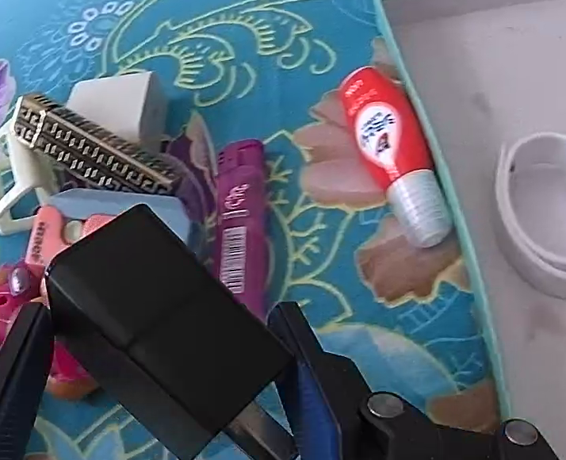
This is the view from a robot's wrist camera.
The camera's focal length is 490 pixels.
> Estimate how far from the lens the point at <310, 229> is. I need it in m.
0.19 metres
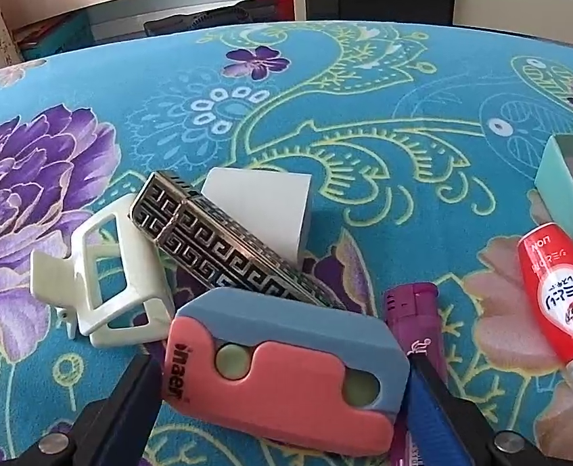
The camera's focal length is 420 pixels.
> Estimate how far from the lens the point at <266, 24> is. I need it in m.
0.30 metres
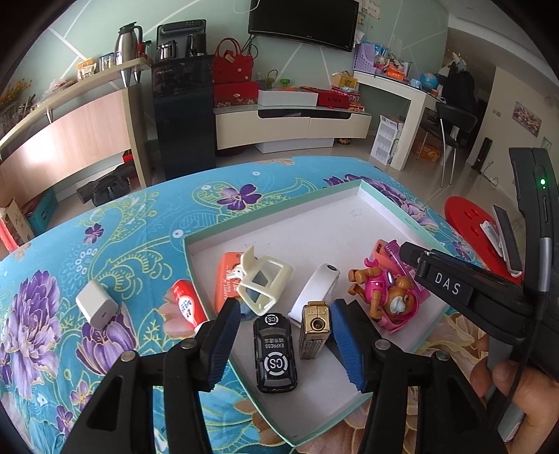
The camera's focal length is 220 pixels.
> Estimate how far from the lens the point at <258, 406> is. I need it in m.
0.12 metres
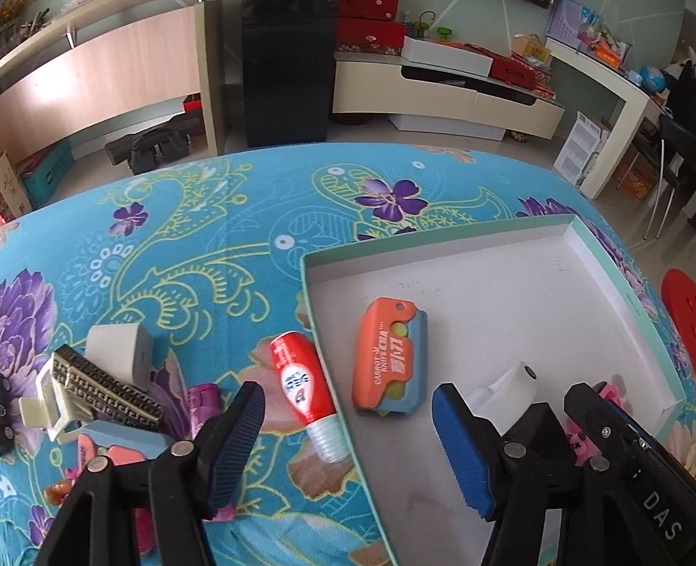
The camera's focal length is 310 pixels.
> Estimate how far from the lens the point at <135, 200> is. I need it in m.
0.25 metres
